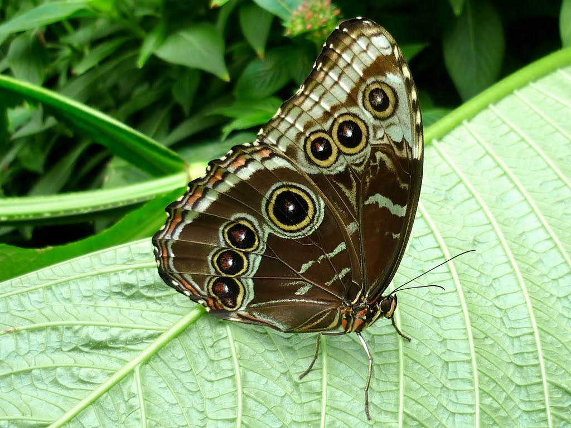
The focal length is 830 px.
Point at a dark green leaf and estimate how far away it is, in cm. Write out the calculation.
Pixel: (196, 49)
Edges: (164, 41), (223, 56)
Apparent size = √((223 − 164)² + (56 − 41)²) = 61 px
True size ≈ 3.2 cm
Depth = focal length × true size / apparent size = 830 × 3.2 / 61 = 43.5 cm
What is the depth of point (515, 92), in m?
0.437
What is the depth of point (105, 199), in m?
0.439
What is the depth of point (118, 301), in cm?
36.8
